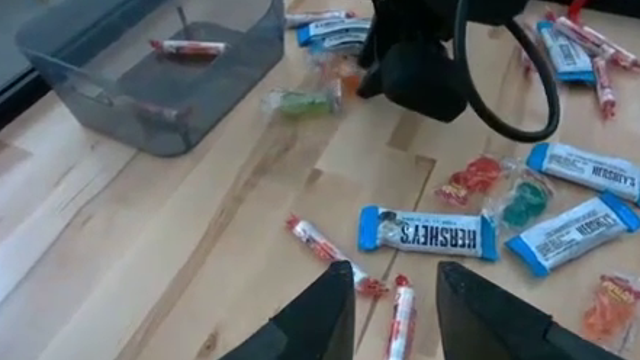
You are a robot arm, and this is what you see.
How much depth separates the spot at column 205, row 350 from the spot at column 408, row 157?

9.1 cm.

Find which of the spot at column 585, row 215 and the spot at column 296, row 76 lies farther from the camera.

The spot at column 296, row 76.

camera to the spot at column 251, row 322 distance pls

29.2 cm.

